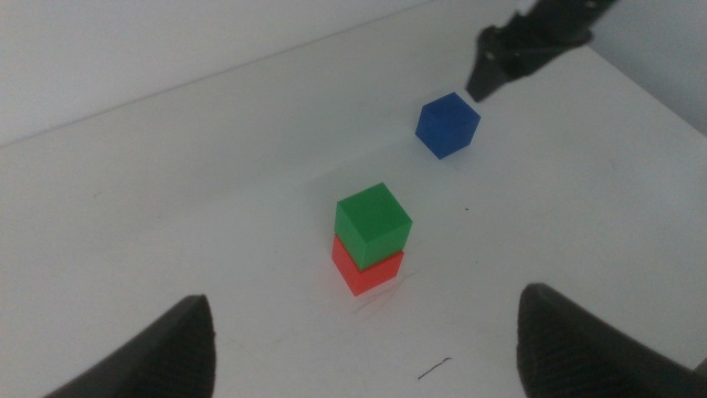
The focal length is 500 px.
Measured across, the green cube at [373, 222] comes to 6.6 centimetres.
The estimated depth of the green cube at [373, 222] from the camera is 43.9 centimetres.
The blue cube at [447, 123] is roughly 7.3 centimetres across.
